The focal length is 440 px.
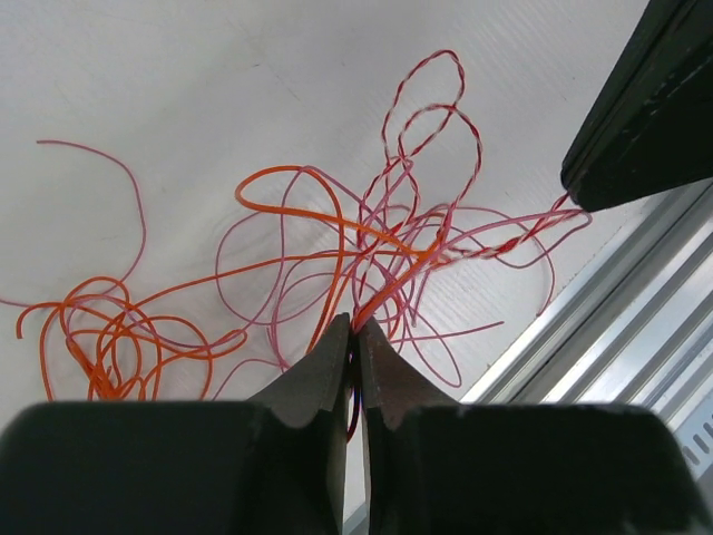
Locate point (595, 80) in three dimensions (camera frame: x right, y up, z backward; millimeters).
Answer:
(160, 125, -268)

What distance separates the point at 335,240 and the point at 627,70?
17.7cm

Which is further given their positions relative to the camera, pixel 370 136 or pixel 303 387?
pixel 370 136

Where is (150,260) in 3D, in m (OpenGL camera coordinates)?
(-0.107, 0.010, -0.242)

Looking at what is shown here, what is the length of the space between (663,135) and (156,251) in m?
0.231

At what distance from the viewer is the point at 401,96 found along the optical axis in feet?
0.831

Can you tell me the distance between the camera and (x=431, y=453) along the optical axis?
34mm

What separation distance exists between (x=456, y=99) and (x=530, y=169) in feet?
0.209

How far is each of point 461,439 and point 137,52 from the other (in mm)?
270

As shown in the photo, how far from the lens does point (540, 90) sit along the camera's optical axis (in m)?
0.264

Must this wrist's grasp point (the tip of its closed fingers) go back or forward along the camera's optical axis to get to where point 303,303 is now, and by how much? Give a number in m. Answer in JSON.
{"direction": "forward", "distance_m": 0.105}

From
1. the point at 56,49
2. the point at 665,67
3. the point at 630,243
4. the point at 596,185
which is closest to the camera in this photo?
the point at 665,67

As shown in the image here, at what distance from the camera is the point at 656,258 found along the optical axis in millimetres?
285

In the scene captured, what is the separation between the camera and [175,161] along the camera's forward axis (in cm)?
24.0

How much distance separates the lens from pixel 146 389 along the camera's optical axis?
24.6 cm

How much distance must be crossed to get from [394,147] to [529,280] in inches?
4.68

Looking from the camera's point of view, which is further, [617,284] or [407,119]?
[617,284]

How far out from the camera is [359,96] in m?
0.250

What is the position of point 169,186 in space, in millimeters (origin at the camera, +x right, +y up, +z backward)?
(-96, 50, -241)

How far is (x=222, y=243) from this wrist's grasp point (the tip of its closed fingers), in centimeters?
12.3

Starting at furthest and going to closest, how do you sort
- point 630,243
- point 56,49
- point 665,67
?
point 630,243 → point 56,49 → point 665,67

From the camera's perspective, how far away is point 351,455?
0.873ft

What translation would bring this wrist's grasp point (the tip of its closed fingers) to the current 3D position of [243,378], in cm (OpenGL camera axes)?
(-5.7, -4.1, -10.3)

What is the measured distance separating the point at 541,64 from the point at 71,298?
0.307 meters

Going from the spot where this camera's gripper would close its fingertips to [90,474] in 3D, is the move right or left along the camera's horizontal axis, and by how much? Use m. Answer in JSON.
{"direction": "left", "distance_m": 0.016}

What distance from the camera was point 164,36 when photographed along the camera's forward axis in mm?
235

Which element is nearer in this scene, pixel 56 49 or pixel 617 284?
pixel 56 49
